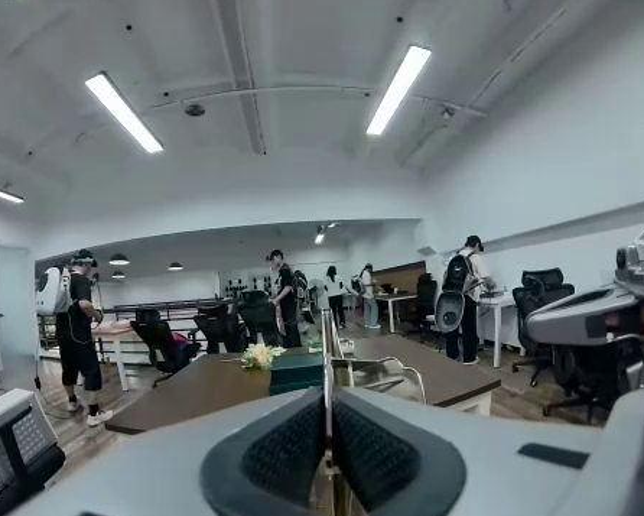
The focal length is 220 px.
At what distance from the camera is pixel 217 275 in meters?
4.563

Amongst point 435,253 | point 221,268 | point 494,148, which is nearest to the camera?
point 494,148

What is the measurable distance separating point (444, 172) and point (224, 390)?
377.5 cm

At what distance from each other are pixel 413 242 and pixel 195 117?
14.146 ft

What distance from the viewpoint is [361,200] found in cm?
352.0

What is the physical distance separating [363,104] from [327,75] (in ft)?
2.236

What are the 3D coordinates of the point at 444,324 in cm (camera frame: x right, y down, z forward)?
(137.0, 73.0, 218.0)

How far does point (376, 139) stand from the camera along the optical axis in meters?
3.183

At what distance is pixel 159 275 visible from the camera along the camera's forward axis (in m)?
4.298

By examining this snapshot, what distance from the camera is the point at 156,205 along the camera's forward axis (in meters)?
3.094

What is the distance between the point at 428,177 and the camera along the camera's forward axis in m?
3.462

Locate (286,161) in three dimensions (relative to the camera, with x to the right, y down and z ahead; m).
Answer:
(-0.585, -1.624, 3.472)

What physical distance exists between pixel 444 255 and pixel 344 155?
2.380 m

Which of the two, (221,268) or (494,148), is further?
(221,268)

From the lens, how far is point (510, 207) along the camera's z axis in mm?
2033

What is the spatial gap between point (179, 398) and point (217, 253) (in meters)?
4.536

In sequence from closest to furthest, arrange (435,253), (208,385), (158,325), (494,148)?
(208,385)
(158,325)
(494,148)
(435,253)

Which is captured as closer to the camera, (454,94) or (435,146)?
(454,94)

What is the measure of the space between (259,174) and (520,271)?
390.8 cm

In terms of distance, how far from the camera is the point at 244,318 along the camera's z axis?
93.49 inches

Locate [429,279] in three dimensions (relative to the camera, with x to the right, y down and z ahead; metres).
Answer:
(1.919, 0.369, 3.633)

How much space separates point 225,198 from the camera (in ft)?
10.755

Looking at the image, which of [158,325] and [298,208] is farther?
[298,208]
